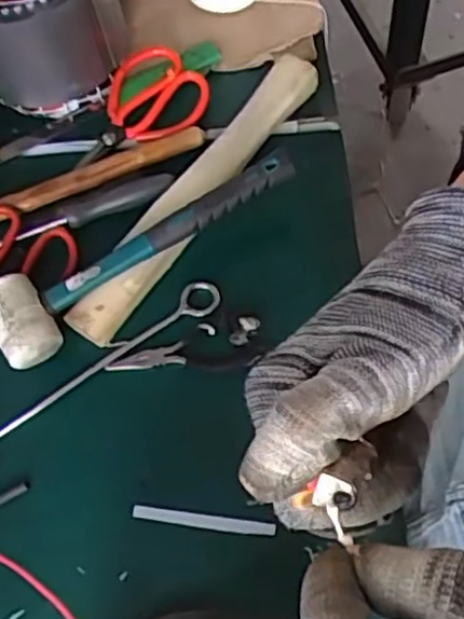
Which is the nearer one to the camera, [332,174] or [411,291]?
[411,291]

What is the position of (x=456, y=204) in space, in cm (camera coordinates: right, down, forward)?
(7.8, -3.7, 24.9)

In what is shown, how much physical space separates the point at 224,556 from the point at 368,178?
1176mm

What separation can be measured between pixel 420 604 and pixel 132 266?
1.516ft

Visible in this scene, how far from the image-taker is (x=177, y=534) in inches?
21.52

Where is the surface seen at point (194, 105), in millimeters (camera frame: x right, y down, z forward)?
(-36, -200, 711)

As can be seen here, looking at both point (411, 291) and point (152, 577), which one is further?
point (152, 577)

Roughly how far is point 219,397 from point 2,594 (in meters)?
0.218

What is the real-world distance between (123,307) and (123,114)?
0.691ft

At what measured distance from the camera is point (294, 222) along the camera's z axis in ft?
2.293

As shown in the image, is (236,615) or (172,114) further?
(172,114)

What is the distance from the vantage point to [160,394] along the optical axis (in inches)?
23.40

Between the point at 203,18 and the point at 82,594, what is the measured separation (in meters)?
0.564

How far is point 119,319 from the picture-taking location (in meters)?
0.615

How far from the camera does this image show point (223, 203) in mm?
606

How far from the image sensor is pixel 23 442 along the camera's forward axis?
58.3 centimetres

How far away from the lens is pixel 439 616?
0.176 m

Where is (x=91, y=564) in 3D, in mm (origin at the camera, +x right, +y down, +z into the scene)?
(-104, 190, 540)

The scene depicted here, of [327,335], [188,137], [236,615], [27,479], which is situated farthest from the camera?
[188,137]

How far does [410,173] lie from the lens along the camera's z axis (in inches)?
64.27

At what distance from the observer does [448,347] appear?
226mm

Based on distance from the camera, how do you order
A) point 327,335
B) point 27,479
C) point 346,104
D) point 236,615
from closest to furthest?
point 327,335, point 236,615, point 27,479, point 346,104

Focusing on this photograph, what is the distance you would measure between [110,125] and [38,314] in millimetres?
216
